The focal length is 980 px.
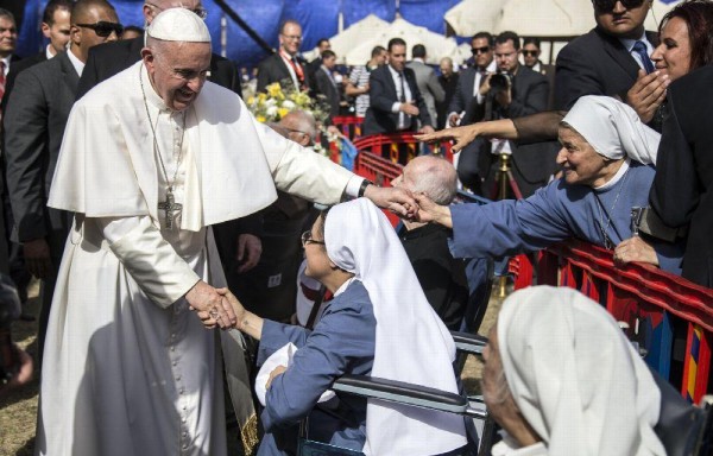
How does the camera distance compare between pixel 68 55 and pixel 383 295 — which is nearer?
pixel 383 295

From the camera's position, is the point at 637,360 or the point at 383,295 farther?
the point at 383,295

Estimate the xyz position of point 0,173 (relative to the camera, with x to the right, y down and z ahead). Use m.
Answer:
(-2.35, -0.36, 6.49)

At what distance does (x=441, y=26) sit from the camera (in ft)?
95.0

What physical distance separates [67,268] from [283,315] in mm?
1775

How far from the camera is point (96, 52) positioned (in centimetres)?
495

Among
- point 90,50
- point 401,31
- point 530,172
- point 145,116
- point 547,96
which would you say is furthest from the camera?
point 401,31

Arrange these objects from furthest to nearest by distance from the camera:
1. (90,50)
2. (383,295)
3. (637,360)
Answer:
(90,50), (383,295), (637,360)

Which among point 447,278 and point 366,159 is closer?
point 447,278

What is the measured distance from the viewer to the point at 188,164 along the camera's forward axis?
4.11 meters

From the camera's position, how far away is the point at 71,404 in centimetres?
407

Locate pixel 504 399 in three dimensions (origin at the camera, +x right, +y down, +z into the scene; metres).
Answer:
(0.34, 0.40, 2.29)

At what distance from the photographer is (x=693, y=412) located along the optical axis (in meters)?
2.27

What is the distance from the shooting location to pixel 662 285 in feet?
11.5

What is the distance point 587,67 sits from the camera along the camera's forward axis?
5.00 meters

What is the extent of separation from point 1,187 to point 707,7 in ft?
15.2

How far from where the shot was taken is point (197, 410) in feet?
14.1

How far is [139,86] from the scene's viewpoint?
399 cm

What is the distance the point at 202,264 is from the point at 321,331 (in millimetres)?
1044

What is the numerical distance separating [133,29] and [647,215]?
20.0ft

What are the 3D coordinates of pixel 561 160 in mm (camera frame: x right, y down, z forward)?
(839, -275, 4027)

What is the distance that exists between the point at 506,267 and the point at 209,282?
3.27m

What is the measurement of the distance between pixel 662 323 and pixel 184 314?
1946 mm
